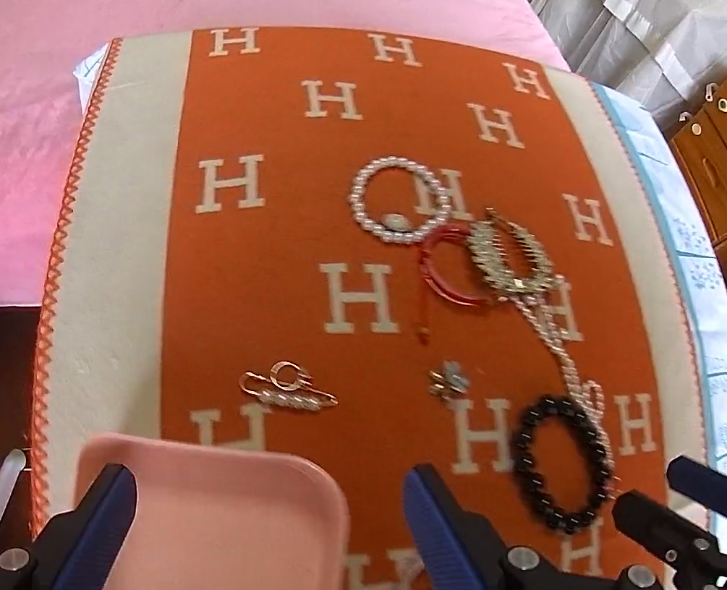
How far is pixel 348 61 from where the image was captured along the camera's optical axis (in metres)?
0.407

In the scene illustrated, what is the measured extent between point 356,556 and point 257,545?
6.2 cm

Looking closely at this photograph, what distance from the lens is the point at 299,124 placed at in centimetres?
35.7

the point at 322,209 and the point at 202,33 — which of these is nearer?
the point at 322,209

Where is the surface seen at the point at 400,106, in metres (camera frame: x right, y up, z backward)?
(0.041, 0.176, -0.393)

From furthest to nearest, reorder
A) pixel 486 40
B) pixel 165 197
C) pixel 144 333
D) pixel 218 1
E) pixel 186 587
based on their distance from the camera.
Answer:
pixel 486 40 → pixel 218 1 → pixel 165 197 → pixel 144 333 → pixel 186 587

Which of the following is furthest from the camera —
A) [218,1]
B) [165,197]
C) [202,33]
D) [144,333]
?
[218,1]

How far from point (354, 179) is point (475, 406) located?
0.628ft

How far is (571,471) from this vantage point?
0.294 m

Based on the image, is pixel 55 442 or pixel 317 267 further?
pixel 317 267

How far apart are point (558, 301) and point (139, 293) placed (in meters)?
0.321

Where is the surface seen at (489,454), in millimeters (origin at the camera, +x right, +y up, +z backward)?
(90, -105, -284)

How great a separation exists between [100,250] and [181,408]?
0.430ft

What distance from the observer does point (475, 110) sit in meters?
0.417

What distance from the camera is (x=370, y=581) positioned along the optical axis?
0.769 feet

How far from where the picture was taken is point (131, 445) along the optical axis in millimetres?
217

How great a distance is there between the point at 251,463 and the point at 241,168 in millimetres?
219

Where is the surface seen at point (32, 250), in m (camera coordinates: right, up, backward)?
(-0.460, 0.078, -0.502)

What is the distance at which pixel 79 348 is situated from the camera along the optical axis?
0.806ft

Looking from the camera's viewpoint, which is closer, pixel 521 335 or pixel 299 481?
pixel 299 481

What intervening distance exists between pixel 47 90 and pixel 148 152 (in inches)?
15.90

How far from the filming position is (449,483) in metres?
0.270

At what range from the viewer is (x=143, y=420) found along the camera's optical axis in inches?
9.45
